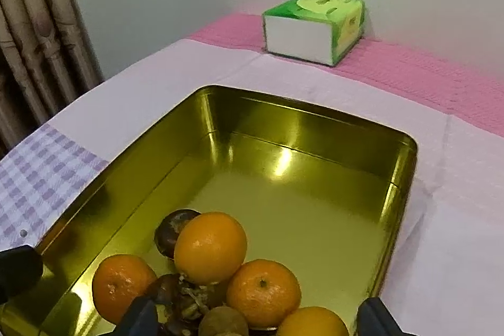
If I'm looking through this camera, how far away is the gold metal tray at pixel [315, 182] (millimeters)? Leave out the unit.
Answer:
238
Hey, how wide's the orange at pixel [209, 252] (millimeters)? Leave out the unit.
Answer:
35
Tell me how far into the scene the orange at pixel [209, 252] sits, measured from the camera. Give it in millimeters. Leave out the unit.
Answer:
158
